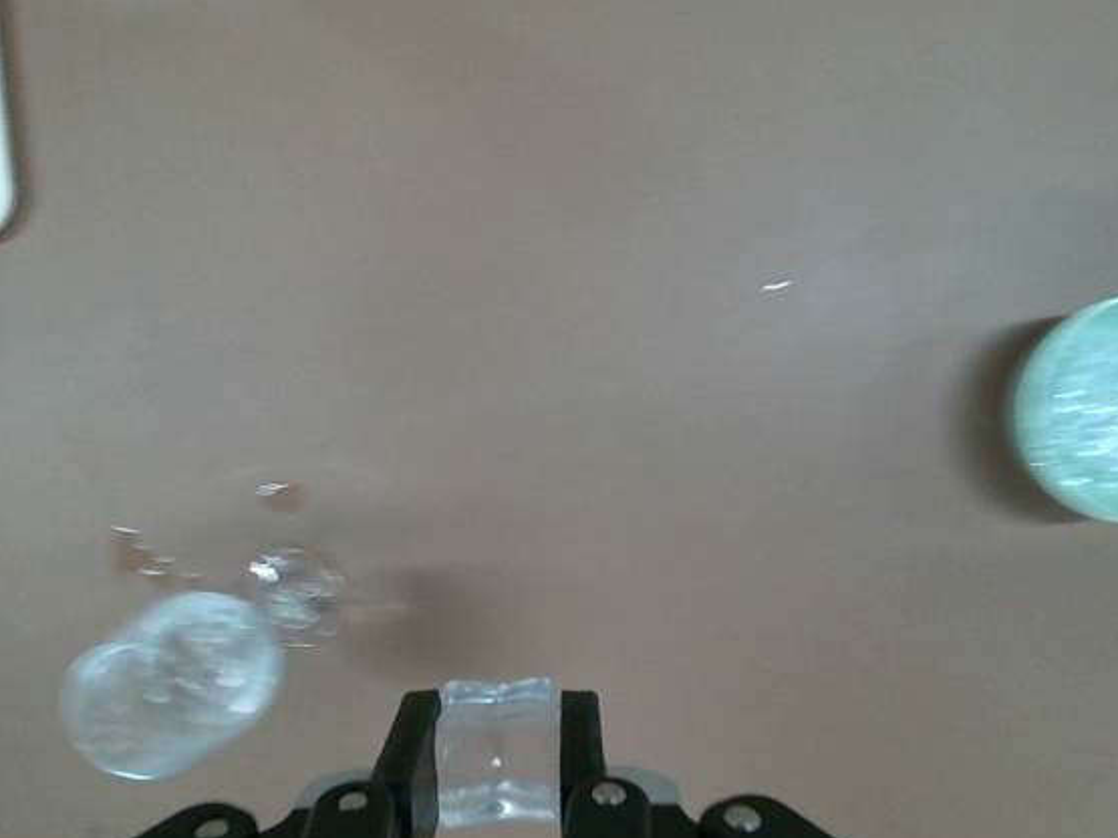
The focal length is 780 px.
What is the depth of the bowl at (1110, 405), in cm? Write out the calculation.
Physical size ≈ 12.9 cm
Edge pixels: (1097, 305), (1097, 518)
Size in pixels = 518 - 305 = 213 px
Distance from the camera = focal length × physical size / size in pixels = 780 × 12.9 / 213 = 47.2 cm
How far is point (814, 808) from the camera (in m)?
0.537
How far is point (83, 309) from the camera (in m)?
0.534
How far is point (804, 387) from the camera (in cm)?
51.5
